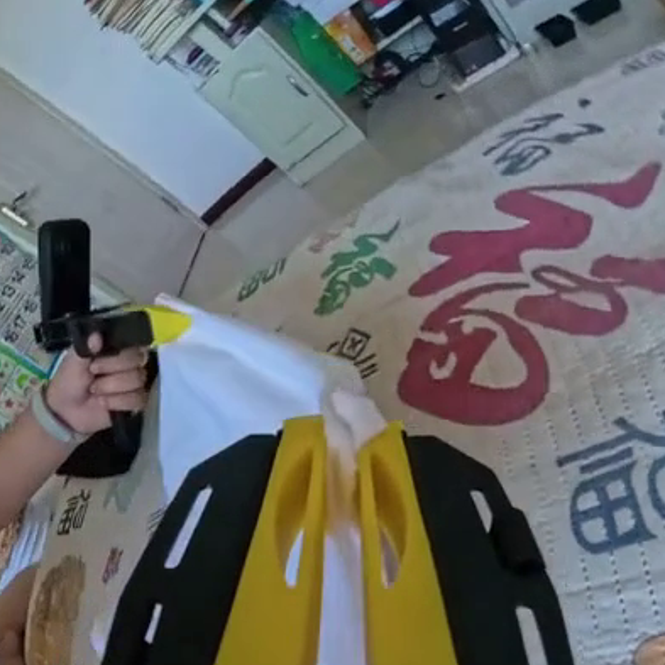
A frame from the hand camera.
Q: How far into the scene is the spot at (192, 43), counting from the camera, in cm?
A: 180 centimetres
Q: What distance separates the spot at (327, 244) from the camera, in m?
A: 0.54 metres
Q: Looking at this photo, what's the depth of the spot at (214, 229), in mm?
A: 2869 millimetres
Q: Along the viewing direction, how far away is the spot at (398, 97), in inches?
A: 82 inches
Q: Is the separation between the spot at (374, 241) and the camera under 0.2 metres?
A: No
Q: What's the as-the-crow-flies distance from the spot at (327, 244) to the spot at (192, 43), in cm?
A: 180 centimetres
